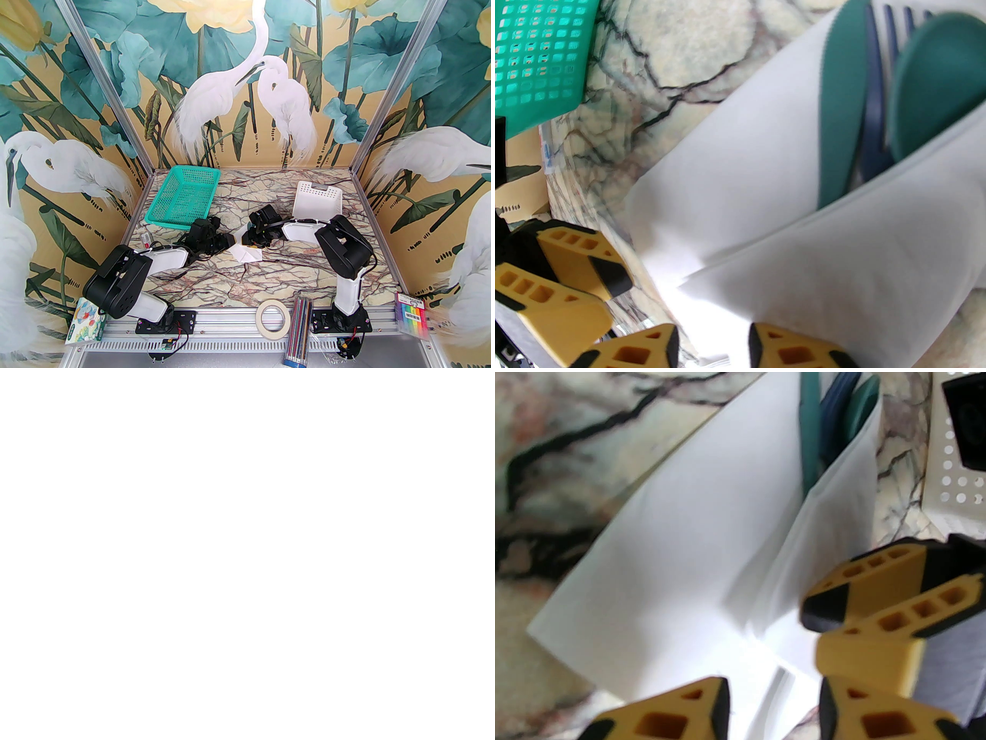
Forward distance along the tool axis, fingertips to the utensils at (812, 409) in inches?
3.8
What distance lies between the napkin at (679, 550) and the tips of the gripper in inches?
1.8
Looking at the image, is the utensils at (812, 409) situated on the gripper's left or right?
right
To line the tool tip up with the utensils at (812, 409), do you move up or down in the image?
up
